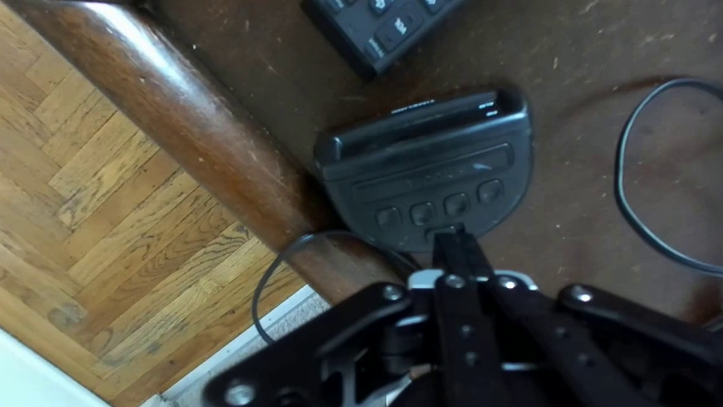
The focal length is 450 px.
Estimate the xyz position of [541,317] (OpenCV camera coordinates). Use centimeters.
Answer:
(4.1, 2.6, 10.1)

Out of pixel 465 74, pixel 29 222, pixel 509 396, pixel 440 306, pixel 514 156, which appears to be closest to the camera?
pixel 509 396

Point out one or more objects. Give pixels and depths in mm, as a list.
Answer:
- table [214, 154]: 205 mm
- black appliance [429, 166]: 192 mm

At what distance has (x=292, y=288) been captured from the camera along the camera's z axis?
107.9cm

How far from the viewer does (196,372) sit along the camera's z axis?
120.3cm

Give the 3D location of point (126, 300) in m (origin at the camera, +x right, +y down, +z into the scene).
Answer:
(-0.570, 0.237, 1.104)

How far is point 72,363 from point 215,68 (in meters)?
1.286

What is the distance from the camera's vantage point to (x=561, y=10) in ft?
0.660

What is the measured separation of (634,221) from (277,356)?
153 mm

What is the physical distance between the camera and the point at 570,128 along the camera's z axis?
0.735 ft

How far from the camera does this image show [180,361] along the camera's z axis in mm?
1185

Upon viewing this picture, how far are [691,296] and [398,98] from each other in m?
0.216

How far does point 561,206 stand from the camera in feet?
0.796

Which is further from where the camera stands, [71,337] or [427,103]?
[71,337]

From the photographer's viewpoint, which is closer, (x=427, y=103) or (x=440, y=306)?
(x=440, y=306)

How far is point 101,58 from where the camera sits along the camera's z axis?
0.187m

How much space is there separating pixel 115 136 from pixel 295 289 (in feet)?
1.667

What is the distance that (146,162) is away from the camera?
0.952 metres
